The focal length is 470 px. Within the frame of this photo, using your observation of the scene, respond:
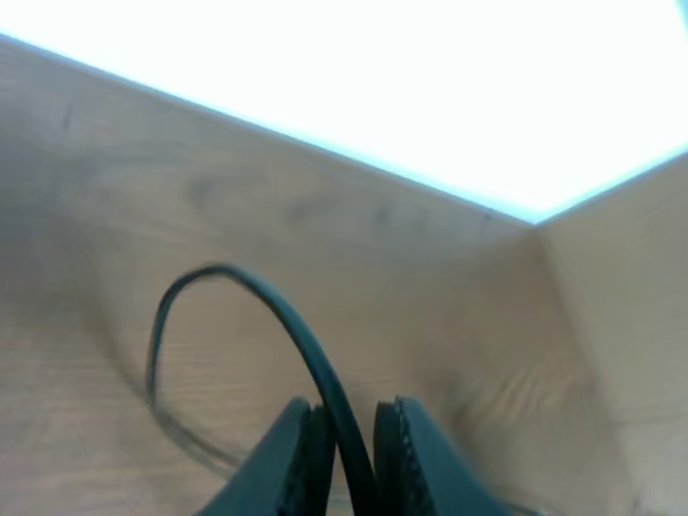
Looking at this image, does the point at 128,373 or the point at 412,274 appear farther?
the point at 412,274

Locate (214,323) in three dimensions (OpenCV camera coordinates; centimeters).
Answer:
(-9.7, 4.9, 35.3)

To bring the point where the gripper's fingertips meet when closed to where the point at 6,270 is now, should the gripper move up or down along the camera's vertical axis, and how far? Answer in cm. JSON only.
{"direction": "up", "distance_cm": 2.7}

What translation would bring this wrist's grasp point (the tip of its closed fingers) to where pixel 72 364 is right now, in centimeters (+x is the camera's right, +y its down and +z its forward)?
(-16.1, 2.9, 18.1)

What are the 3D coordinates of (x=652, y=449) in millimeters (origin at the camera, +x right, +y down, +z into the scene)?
(546, 339, 801)

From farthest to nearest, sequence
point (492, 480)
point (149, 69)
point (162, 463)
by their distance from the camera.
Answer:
point (492, 480)
point (149, 69)
point (162, 463)

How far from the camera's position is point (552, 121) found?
2.063 feet

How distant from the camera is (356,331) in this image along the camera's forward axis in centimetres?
45.7

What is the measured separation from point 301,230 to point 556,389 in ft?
1.69

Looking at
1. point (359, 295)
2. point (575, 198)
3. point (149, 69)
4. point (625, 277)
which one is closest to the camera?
point (149, 69)

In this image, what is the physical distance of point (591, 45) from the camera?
1.652ft

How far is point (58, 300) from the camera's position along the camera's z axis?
11.19 inches

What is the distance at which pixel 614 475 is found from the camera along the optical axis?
74.5cm

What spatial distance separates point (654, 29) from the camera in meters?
0.51

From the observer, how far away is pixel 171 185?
0.38 m

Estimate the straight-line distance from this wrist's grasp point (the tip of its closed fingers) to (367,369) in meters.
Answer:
0.36

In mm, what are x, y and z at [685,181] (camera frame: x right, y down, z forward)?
(607, -136, 805)

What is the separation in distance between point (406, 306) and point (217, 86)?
300mm

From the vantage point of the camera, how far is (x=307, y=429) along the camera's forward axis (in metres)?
0.08

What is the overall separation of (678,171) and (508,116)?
44.8 cm

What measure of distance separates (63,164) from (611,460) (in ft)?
2.87

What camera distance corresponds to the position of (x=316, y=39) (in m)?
0.40

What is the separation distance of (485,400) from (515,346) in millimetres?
147

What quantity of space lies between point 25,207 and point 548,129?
2.029ft

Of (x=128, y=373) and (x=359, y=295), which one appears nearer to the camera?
(x=128, y=373)

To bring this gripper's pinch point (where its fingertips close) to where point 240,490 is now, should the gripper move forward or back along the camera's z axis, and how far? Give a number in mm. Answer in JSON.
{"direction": "back", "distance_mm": 36}

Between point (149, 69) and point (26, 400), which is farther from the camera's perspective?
point (149, 69)
